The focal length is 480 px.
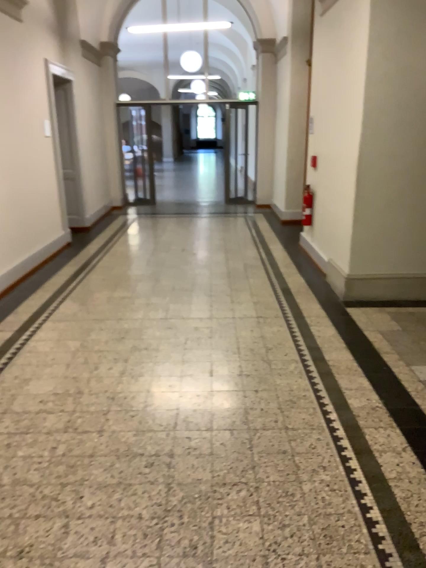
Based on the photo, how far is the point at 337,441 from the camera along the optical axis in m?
2.46

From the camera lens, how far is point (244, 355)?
3.44 metres

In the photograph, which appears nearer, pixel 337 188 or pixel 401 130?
pixel 401 130

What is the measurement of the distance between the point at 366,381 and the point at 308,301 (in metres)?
1.45

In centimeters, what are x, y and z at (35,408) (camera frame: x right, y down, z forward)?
(-104, 77, 281)

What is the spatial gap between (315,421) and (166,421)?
2.70 feet

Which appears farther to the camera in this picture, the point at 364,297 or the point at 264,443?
the point at 364,297

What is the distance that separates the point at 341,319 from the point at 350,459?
1.86 metres

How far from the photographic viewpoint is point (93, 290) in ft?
15.7

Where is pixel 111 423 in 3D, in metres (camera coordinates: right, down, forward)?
(-0.56, 0.81, 2.64)

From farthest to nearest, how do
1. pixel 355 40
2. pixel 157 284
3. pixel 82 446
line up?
pixel 157 284, pixel 355 40, pixel 82 446

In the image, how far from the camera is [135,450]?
2422mm

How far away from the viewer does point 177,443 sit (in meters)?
2.47

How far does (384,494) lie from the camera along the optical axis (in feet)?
6.91

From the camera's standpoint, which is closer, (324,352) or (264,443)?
(264,443)

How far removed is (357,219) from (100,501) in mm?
3237

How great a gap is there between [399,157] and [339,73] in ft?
3.77

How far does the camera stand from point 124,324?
4.00 m

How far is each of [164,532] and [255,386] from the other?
48.5 inches

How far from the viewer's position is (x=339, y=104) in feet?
15.2

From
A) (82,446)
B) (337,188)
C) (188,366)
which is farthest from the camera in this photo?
(337,188)

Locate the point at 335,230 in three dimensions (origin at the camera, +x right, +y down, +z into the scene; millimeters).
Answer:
(1230, -470, 4781)

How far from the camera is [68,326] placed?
395cm
